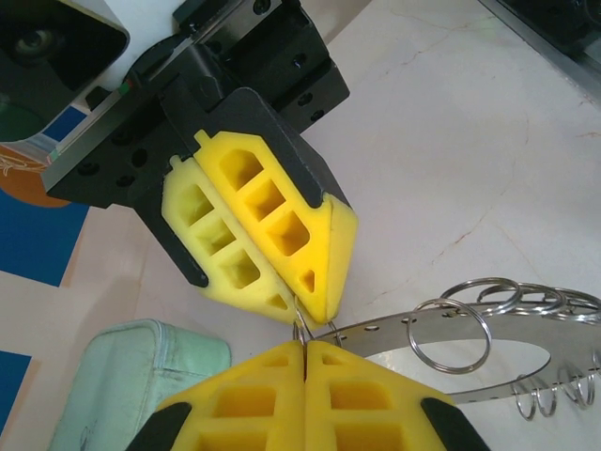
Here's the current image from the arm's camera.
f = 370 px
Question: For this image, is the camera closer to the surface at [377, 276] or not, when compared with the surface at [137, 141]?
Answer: no

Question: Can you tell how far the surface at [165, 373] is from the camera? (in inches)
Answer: about 14.0 inches

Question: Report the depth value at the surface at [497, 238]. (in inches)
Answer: about 10.1 inches

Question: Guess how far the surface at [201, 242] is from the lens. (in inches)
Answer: about 4.3 inches

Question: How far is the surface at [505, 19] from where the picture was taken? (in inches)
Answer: about 13.2 inches

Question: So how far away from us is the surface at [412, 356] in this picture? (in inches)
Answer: about 10.4 inches

